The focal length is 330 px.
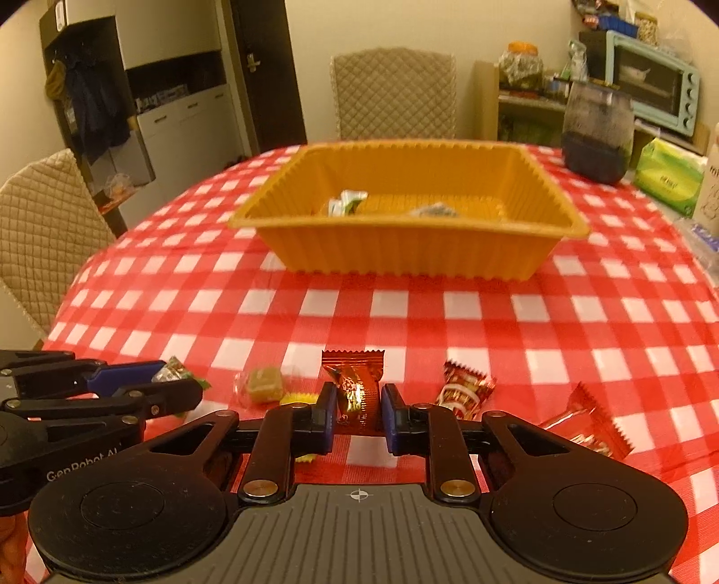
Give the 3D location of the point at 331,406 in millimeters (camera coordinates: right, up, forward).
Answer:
(-9, -31, 105)

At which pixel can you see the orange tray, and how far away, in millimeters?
(405,252), 249 millimeters

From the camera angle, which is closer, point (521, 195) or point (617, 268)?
point (617, 268)

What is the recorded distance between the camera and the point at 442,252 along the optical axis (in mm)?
242

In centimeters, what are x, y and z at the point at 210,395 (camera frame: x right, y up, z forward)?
(-10.1, -5.8, 20.7)

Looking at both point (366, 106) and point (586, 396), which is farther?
point (366, 106)

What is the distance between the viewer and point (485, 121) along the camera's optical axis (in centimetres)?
95.3

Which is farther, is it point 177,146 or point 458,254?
point 177,146

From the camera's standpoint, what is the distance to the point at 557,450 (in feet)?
0.222

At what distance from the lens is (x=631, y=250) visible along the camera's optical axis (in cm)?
27.2

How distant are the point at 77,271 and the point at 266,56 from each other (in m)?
2.716

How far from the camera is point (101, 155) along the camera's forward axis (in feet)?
5.130

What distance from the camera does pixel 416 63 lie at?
0.896m

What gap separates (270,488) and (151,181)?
2.445 m

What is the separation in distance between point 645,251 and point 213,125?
301.0 cm

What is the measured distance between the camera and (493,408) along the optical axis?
0.591ft

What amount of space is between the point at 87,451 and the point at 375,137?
3.963 feet

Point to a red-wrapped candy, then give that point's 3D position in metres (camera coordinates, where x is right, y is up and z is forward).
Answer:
(357,395), at (-0.001, -0.034, 0.129)

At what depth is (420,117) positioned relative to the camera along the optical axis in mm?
1013
